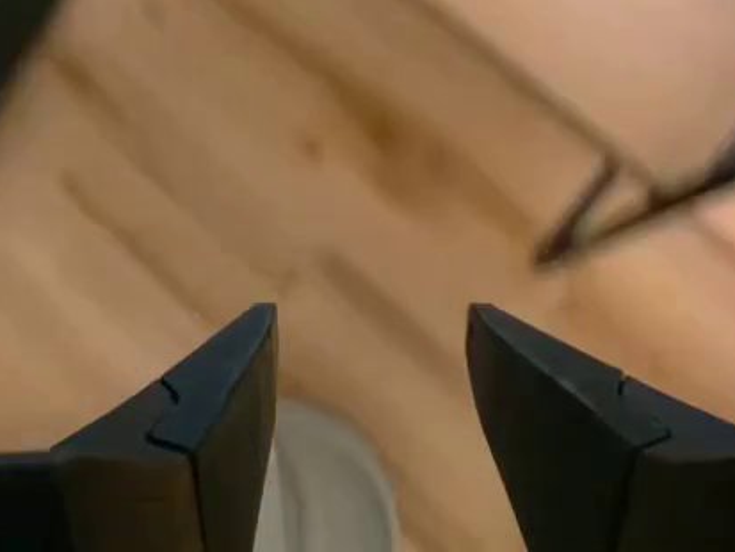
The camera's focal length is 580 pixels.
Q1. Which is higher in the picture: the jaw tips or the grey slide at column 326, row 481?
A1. the jaw tips

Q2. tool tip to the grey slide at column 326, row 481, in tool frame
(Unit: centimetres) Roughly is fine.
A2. left: 1, down: 19, forward: 16

